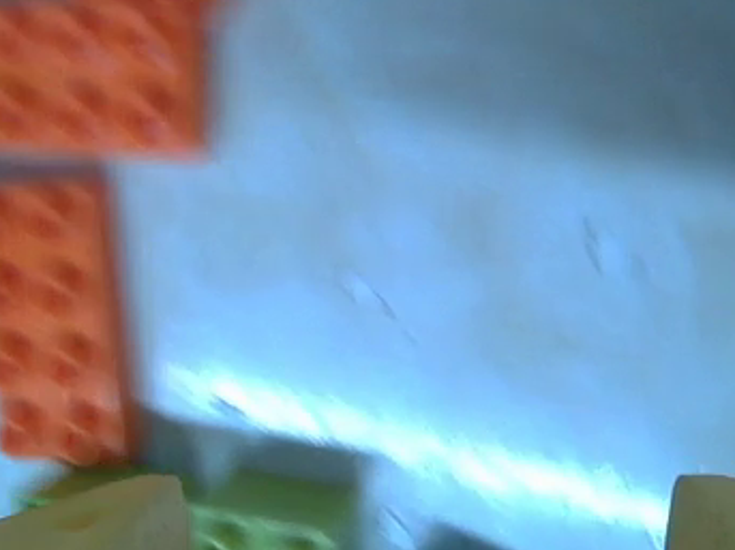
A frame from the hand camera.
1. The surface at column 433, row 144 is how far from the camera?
166mm
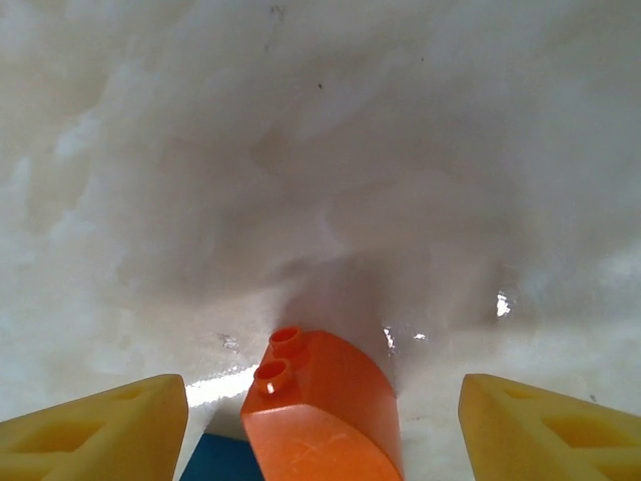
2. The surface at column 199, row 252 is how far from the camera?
110mm
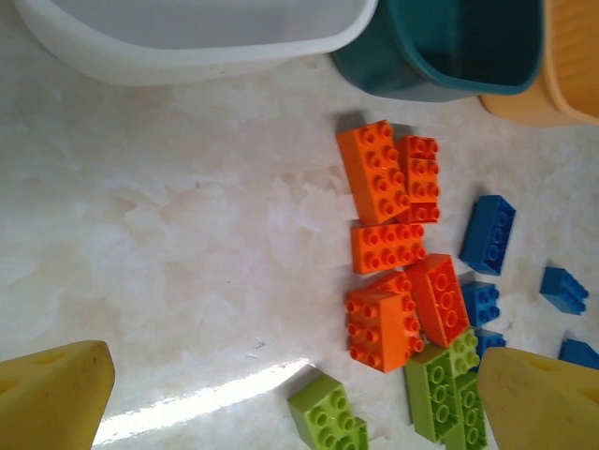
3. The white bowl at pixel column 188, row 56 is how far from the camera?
130mm
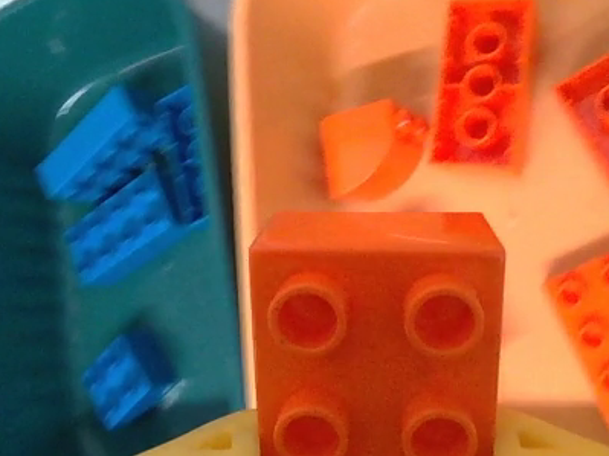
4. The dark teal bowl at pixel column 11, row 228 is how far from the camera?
325mm
